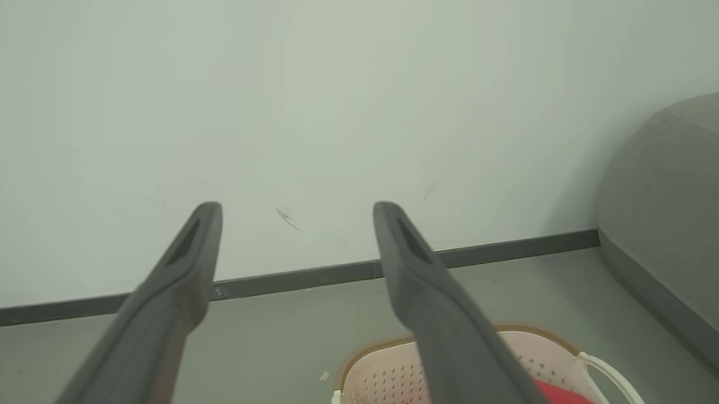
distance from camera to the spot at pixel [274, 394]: 58.6 cm
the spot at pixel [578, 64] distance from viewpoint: 60.3 cm
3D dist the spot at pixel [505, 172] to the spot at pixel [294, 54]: 41.8 cm
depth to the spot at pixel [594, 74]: 62.0 cm
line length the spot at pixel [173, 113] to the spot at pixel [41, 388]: 49.5 cm
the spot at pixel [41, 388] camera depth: 56.7 cm
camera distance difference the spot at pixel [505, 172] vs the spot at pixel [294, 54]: 18.8 cm
